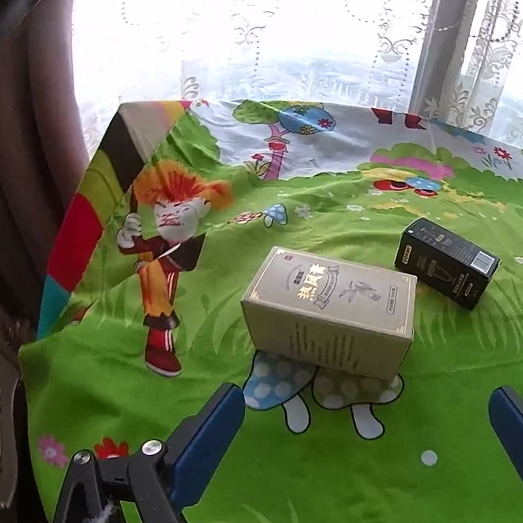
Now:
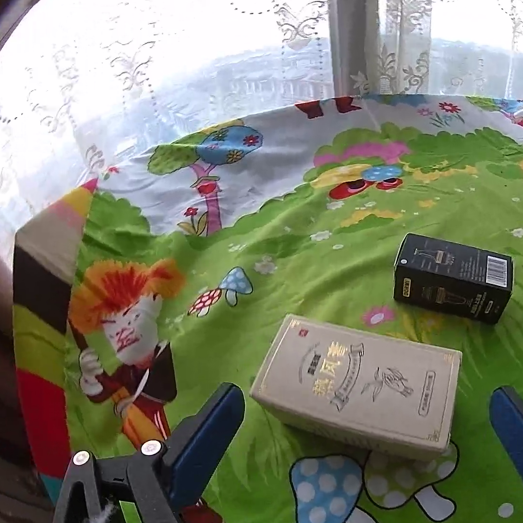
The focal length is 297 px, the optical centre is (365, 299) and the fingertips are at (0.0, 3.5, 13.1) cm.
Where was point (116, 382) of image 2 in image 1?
[147, 245]
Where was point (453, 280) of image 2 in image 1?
[444, 255]
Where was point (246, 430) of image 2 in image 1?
[236, 309]
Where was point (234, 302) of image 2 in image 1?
[269, 224]
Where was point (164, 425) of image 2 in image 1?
[173, 283]
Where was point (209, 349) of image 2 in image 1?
[234, 247]
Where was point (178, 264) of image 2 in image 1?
[233, 189]
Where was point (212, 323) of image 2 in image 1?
[245, 230]
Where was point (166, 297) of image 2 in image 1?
[214, 207]
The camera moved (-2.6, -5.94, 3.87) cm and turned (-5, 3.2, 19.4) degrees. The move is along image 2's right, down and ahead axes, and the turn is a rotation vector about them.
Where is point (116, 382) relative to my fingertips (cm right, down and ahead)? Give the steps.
Match in image 1: (147, 245)
Lens distortion: too large to triangulate
Depth ≈ 16.2 cm
Right of the camera ≈ -19.2 cm
Down from the camera ≈ 6.4 cm
From the fingertips = (right, down, depth) - fingertips = (-19.2, 6.4, 16.2) - (0.0, 3.5, 13.1) = (-19.2, 2.9, 3.1) cm
Between the fingers? no
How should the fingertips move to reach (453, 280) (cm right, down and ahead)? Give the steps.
Match in image 1: (444, 255)
Lens distortion: small
With the camera's turn undone = (444, 255) rotated by (5, -3.2, -19.4) degrees = (405, 208)
Parallax in y = 208 - 280 = -72 px
Pixels from centre = 208 - 299 = -91 px
Depth = (focal length × move down - pixels from centre × move ahead) / parallax = (297 × (-5.94) - (-91) × 3.87) / (-72) = (-1764.18 - (-352.17)) / (-72) = -1412.01 / (-72) = 19.6 cm
Right of the camera ≈ 6.0 cm
Down from the camera ≈ -1.3 cm
From the fingertips = (right, down, depth) - fingertips = (6.0, -1.3, 19.6) - (0.0, 3.5, 13.1) = (6.0, -4.8, 6.5) cm
Between the fingers? no
